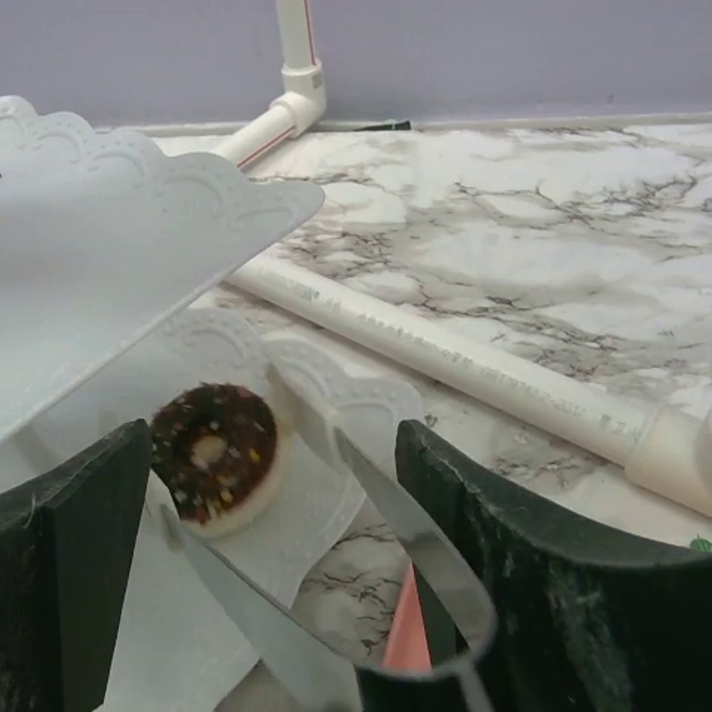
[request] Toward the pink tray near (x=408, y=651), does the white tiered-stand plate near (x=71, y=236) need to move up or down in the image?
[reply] Down.
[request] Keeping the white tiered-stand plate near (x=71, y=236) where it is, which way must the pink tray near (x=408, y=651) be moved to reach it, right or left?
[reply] Left.
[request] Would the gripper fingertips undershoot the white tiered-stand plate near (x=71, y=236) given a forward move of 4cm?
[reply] Yes.
